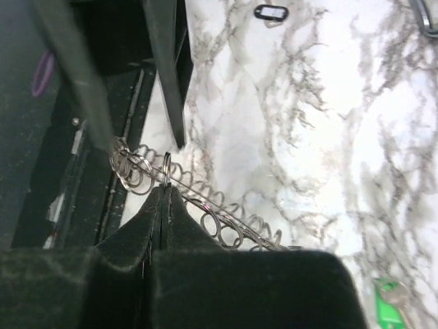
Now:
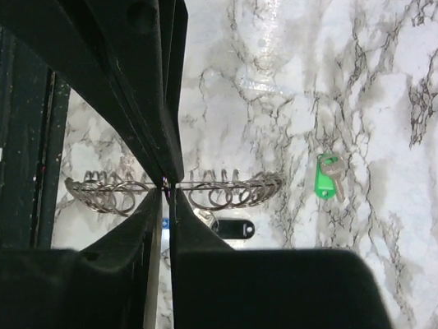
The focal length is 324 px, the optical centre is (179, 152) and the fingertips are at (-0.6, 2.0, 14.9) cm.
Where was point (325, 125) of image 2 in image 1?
[376, 246]
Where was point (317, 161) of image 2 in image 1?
[374, 287]
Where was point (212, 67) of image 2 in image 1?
[253, 190]
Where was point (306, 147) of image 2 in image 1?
[358, 270]
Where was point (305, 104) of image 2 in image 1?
[349, 224]
